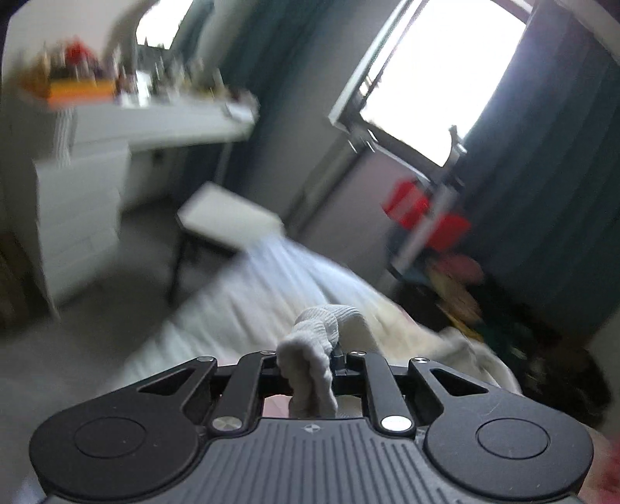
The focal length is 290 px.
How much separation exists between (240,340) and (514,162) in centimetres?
153.6

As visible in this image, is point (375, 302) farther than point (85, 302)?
No

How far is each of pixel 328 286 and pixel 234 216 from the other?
0.687m

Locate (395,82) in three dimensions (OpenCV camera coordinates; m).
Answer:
(0.451, -1.052, 1.339)

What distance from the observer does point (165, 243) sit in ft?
4.582

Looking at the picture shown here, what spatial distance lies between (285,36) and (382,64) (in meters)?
0.581

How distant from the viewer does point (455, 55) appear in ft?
3.752

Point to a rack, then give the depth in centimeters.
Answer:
[424,230], 101.9 centimeters

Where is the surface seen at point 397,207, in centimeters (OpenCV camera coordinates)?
(35.7, -26.3, 120.1)

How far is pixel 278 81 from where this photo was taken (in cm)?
138.4

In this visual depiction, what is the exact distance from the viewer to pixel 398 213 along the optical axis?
45.37 inches

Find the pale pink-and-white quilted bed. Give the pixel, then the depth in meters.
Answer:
(252, 302), 0.440 meters

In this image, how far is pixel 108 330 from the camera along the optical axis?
2.884 feet

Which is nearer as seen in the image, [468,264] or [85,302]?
[85,302]

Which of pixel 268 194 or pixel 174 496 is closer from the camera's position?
pixel 174 496

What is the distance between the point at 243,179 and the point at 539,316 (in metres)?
2.044

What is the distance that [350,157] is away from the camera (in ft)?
2.713

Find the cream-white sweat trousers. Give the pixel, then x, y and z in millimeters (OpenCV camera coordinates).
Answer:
(310, 349), at (-2, 26, 89)

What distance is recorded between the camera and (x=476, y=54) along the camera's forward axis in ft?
3.578

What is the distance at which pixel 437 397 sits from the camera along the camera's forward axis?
0.067 m
